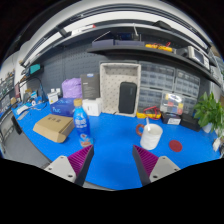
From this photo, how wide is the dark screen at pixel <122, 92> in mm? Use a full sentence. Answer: Side to side, the width of the dark screen at pixel <122, 92> is about 104 millimeters.
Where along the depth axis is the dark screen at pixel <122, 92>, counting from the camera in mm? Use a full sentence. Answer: From where the picture was taken, the dark screen at pixel <122, 92> is about 544 millimeters away.
